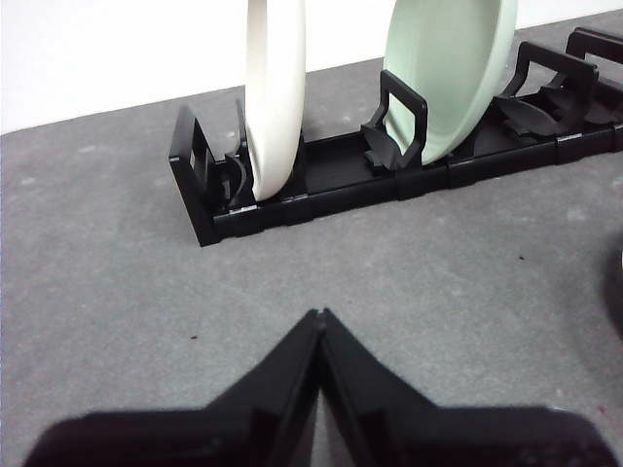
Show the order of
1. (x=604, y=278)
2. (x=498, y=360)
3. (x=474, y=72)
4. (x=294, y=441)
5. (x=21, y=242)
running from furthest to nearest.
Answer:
(x=21, y=242), (x=474, y=72), (x=604, y=278), (x=498, y=360), (x=294, y=441)

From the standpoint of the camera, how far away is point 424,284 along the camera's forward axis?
0.288 meters

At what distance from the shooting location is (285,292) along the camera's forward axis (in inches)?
11.85

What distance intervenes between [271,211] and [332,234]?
2.10 inches

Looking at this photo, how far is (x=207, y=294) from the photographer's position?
0.310 meters

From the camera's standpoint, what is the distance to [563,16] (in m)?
0.748

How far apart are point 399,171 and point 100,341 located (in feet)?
0.834

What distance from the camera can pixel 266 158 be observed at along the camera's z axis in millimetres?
300

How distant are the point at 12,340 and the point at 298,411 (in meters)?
0.296

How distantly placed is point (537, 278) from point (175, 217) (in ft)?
0.973

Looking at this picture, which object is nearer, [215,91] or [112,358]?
[112,358]

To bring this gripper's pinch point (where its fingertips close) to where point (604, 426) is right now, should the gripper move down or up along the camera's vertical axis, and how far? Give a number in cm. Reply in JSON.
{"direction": "down", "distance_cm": 5.7}

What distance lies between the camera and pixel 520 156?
0.373 m

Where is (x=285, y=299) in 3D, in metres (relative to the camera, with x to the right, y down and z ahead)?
(-0.022, 0.044, 0.296)

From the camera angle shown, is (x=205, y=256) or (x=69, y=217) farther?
(x=69, y=217)

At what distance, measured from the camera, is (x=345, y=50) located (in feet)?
2.357

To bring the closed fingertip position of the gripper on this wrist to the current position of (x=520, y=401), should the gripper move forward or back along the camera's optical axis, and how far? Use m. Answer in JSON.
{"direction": "forward", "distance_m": 0.092}

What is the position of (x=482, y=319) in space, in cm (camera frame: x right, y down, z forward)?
(9.5, 5.0, 25.9)

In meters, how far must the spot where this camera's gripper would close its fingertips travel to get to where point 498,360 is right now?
0.152

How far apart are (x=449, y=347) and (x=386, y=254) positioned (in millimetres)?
90

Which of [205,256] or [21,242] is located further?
[21,242]

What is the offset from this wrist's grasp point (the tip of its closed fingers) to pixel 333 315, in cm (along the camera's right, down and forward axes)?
(0.3, -0.7, 0.2)

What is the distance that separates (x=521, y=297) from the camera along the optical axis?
0.268 metres

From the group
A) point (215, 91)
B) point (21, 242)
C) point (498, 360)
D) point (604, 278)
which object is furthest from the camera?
point (215, 91)

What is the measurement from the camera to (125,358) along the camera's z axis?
27.3 cm

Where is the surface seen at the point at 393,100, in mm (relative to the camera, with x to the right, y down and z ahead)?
(75, -134, 442)

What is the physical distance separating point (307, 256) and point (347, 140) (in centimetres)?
16.5
